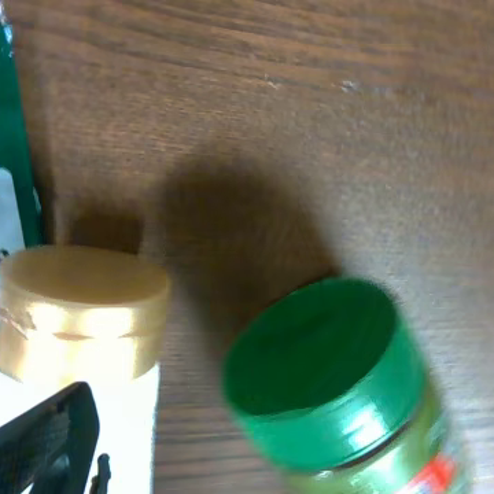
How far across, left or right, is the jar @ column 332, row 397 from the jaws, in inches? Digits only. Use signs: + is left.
-0.4
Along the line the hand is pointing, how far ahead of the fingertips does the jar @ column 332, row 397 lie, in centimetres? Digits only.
2.2
